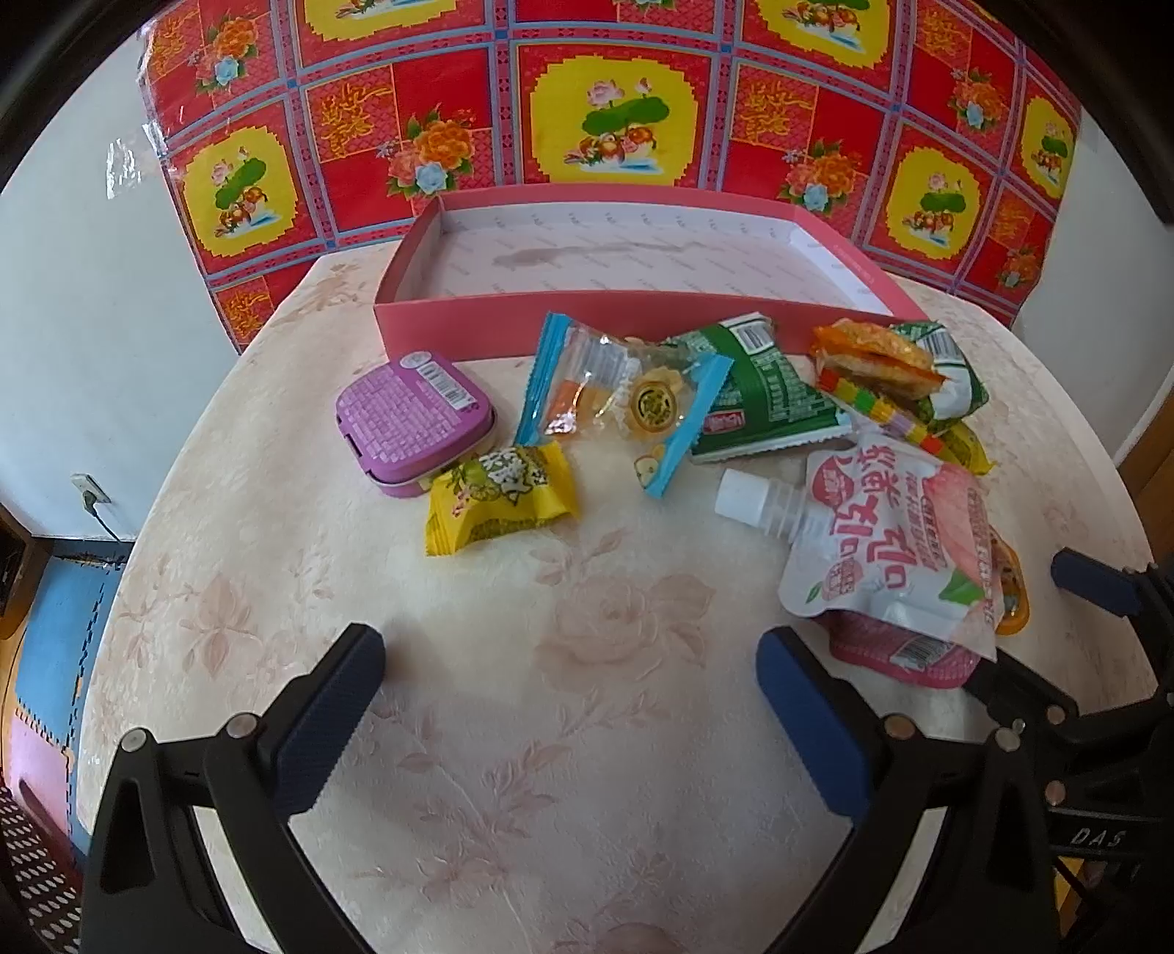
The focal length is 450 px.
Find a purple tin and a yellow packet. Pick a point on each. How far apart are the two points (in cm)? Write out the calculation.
Purple tin: pixel (415, 423), depth ≈ 13.6 cm
Yellow packet: pixel (500, 496), depth ≈ 11.9 cm
Offset across the image ≈ 3.9 cm
Depth offset = 13.6 − 11.9 = 1.7 cm
Distance = √(offset across the image² + depth offset²) = √(3.9² + 1.7²) = 4.3 cm
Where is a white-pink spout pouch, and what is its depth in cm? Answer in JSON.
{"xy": [896, 544], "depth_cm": 9.3}
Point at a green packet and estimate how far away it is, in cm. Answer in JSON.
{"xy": [764, 401], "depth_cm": 12.9}
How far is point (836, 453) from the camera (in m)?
0.13
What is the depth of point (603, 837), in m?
0.08
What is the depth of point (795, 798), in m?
0.09
